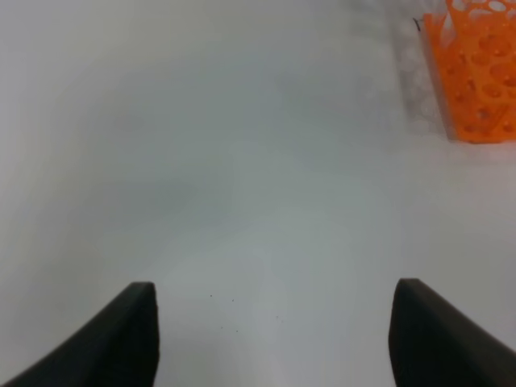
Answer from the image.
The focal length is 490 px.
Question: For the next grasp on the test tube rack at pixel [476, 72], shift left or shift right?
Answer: Looks like right.

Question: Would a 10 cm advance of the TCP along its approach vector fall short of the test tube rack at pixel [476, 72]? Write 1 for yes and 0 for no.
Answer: 1

